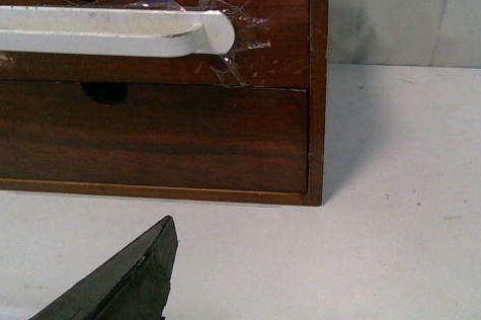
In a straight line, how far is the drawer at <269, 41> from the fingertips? about 21cm
